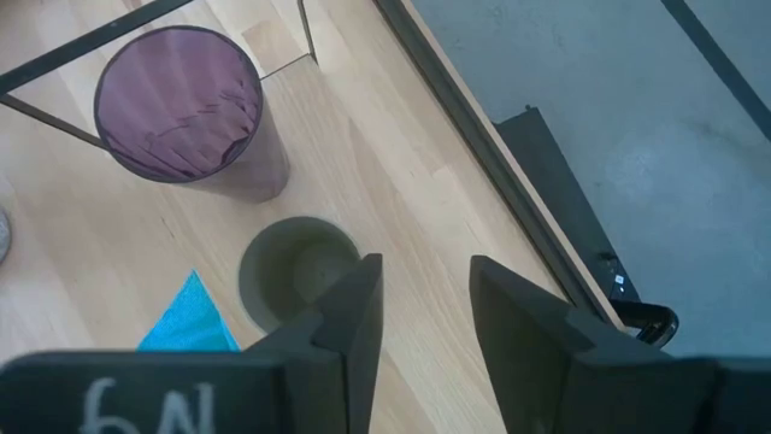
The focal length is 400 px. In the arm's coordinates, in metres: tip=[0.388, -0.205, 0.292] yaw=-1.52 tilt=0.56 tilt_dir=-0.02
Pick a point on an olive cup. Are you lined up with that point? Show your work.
Olive cup: at (295, 271)
Going straight down, the gripper lands at: (383, 291)
Error right in the image ~ -0.079 m
Error up in the image ~ 0.017 m
Image right, in the arm's axes = (cos(yaw), sin(yaw)) = (cos(-1.52), sin(-1.52)) = (0.051, -0.999)
Image up, in the arm's axes = (-sin(yaw), cos(yaw)) = (0.999, 0.051)
Move = error right * image right + error up * image up = -0.079 * (0.051, -0.999) + 0.017 * (0.999, 0.051) = (0.013, 0.080) m
Target = tip + move = (0.388, -0.205) + (0.013, 0.080) = (0.401, -0.125) m
Distance to move = sqrt(0.013**2 + 0.080**2) = 0.081 m
Lined up (within 0.02 m)? 0.081 >= 0.02, so no
